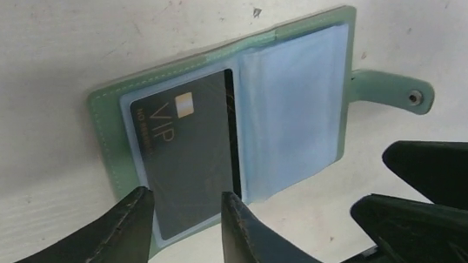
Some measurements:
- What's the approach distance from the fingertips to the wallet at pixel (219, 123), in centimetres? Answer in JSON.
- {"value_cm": 5.6}
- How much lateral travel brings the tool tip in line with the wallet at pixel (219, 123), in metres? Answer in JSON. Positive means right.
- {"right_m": 0.016}
